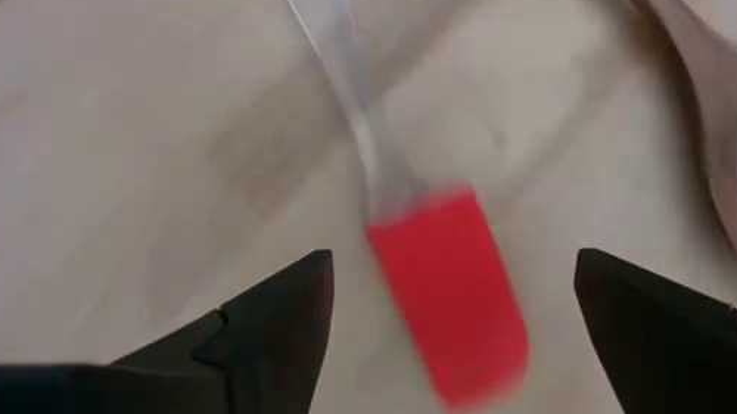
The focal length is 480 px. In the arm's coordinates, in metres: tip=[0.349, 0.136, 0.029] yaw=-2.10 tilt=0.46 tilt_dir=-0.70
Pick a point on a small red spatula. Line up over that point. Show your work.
Small red spatula: at (450, 293)
Where the gripper would land: (435, 261)
Gap right in the image ~ 0.004 m
Gap up in the image ~ -0.009 m
Image right, in the arm's axes = (cos(yaw), sin(yaw)) = (cos(-2.10), sin(-2.10)) = (-0.505, -0.863)
Image up, in the arm's axes = (-sin(yaw), cos(yaw)) = (0.863, -0.505)
Move = gap right * image right + gap up * image up = 0.004 * (-0.505, -0.863) + (-0.009) * (0.863, -0.505) = (-0.010, 0.001) m
Target = tip + move = (0.349, 0.136) + (-0.010, 0.001) = (0.339, 0.137) m
Distance to move = sqrt((-0.010)**2 + 0.001**2) = 0.010 m
Lined up already (within 0.02 m)? 0.010 < 0.02, so yes
